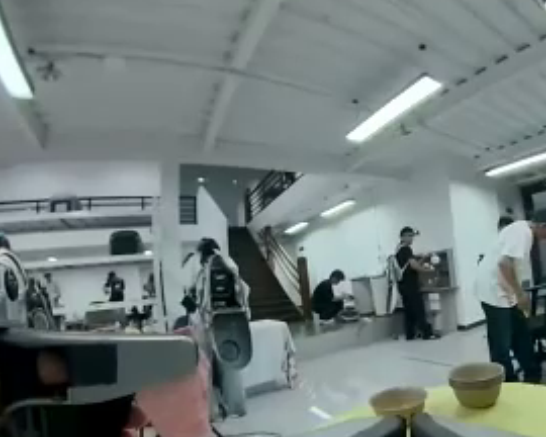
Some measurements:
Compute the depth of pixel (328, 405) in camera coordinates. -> Roughly 2.37 m.
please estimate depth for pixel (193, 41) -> Roughly 2.64 m.
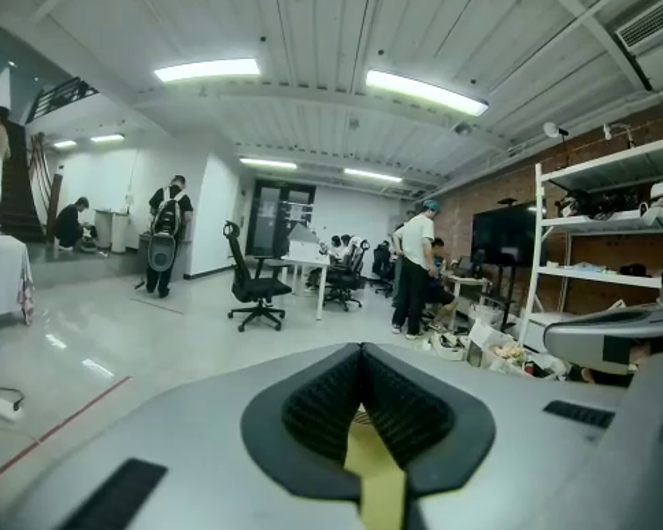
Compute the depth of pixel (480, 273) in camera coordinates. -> Roughly 2.98 m.
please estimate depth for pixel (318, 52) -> Roughly 1.59 m.
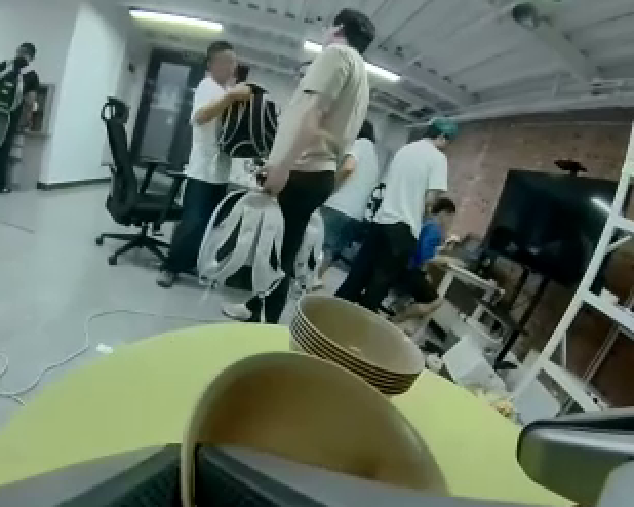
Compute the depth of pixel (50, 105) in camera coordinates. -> Roughly 2.71 m.
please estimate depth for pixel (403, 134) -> Roughly 6.03 m.
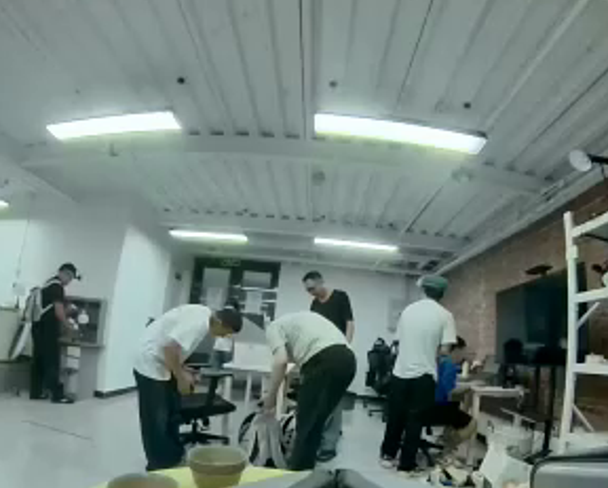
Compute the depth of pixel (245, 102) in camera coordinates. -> Roughly 2.87 m.
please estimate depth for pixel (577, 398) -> Roughly 2.05 m.
